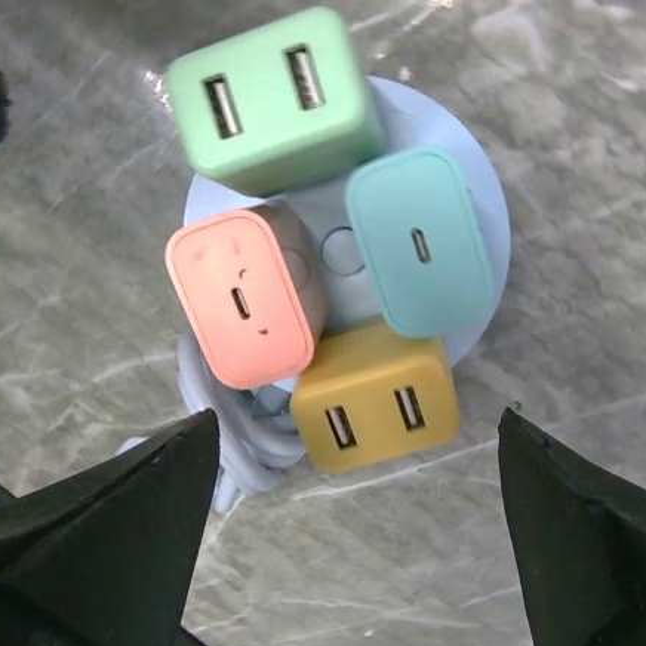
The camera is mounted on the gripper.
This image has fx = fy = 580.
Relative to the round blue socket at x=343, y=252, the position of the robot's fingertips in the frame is lower.
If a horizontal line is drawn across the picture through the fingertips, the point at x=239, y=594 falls below it.
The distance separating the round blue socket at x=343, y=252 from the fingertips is 5.1 centimeters.
